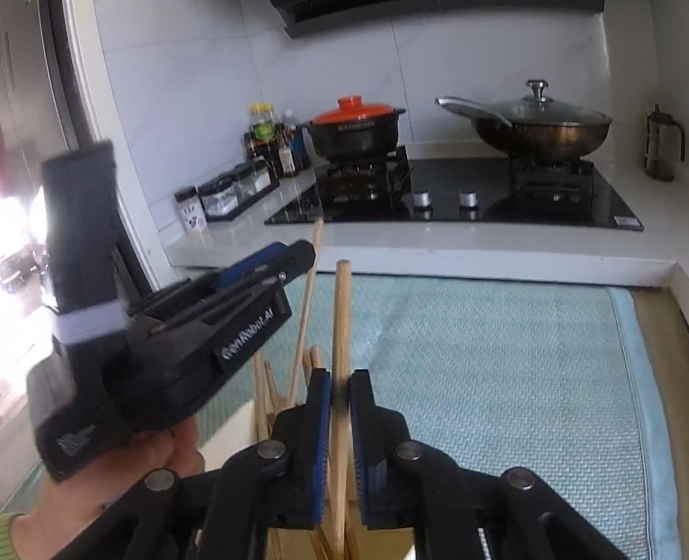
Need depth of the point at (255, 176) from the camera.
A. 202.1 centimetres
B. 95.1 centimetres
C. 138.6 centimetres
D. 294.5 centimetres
B. 95.1 centimetres
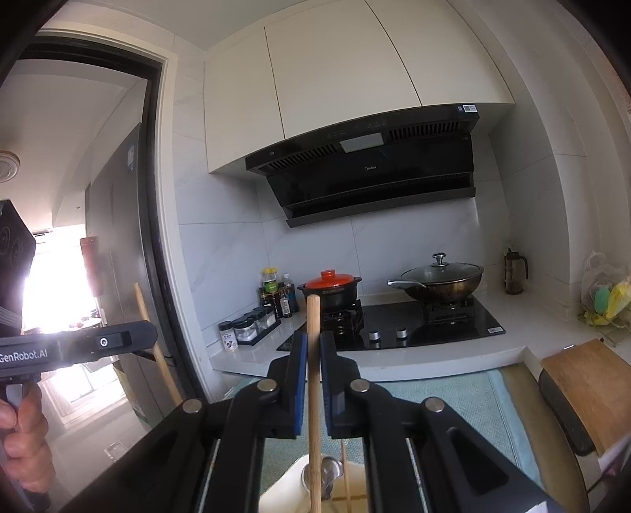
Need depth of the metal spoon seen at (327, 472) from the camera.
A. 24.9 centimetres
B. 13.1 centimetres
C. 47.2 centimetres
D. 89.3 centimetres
A. 24.9 centimetres
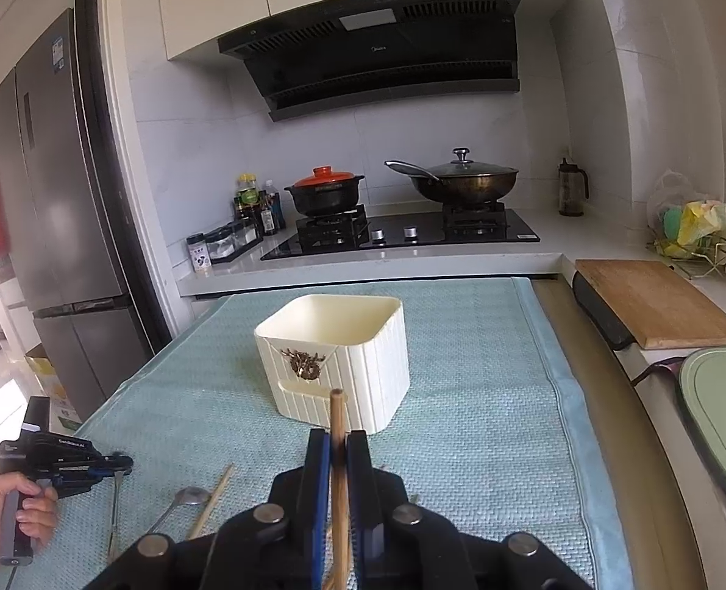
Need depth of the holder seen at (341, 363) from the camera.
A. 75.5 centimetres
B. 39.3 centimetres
B. 39.3 centimetres
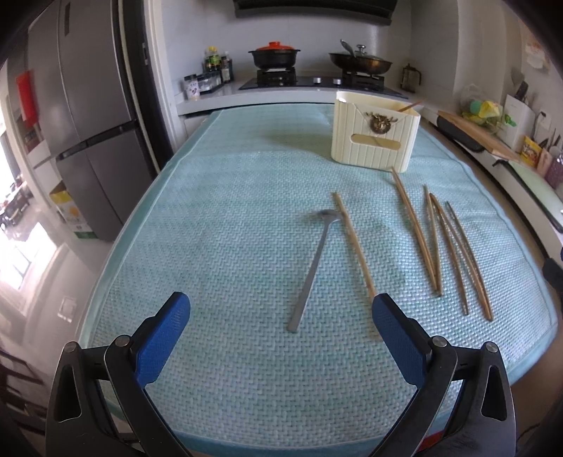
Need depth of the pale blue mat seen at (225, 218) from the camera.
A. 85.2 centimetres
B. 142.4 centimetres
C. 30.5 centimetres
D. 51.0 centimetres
C. 30.5 centimetres
